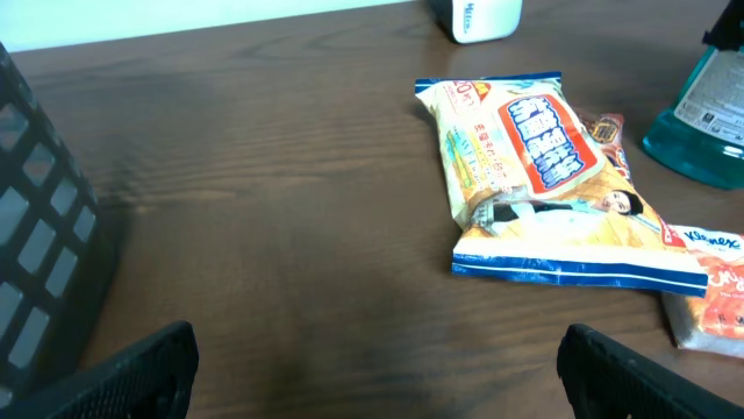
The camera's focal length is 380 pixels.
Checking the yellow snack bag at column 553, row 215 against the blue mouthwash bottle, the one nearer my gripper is the yellow snack bag.
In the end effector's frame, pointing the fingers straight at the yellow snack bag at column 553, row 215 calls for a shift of 4.0 inches to the right and 0.9 inches down.
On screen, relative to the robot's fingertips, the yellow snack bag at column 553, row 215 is higher.
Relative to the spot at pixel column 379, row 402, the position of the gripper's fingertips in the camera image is higher.
